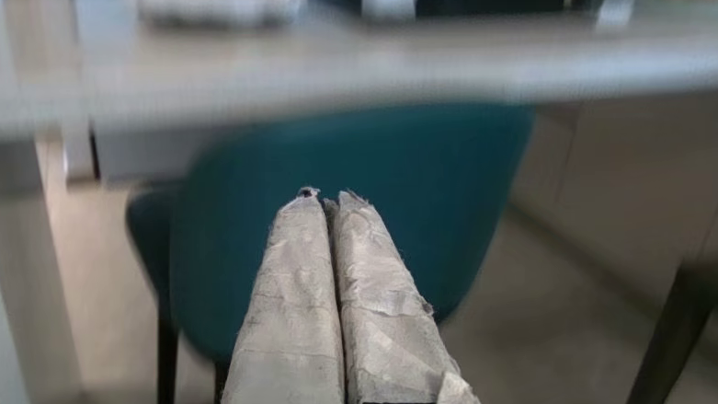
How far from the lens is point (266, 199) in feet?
1.655

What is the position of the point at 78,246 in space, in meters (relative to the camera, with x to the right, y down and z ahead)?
(-0.929, 0.144, 1.858)

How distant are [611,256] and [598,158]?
0.289 meters

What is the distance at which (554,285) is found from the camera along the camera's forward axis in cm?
190.3

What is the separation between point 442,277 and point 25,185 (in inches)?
22.95

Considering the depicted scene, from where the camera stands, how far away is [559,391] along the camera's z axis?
1.472 metres

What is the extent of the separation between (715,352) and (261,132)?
161.1 cm

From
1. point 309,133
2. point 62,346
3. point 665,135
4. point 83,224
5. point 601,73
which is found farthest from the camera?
point 83,224

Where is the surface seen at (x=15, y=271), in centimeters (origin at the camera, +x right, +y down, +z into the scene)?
(-38.2, 7.5, 61.0)

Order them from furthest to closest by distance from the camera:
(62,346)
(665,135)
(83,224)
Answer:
(83,224)
(665,135)
(62,346)

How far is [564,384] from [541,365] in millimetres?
75

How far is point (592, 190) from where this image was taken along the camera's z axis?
1895 millimetres

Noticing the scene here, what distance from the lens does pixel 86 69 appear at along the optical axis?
50.8 centimetres

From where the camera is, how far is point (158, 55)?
571 millimetres

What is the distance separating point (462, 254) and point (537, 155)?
149.5 centimetres

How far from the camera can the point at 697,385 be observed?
1541 mm

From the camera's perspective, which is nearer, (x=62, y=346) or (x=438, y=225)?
(x=438, y=225)

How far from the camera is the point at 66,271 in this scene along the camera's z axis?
5.678ft

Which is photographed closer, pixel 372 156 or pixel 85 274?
pixel 372 156

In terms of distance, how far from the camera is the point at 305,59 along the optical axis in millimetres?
597

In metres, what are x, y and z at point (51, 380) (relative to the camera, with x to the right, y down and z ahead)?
(-0.426, 0.247, 0.757)

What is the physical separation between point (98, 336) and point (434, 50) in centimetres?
122.7

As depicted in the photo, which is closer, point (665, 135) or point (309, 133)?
point (309, 133)
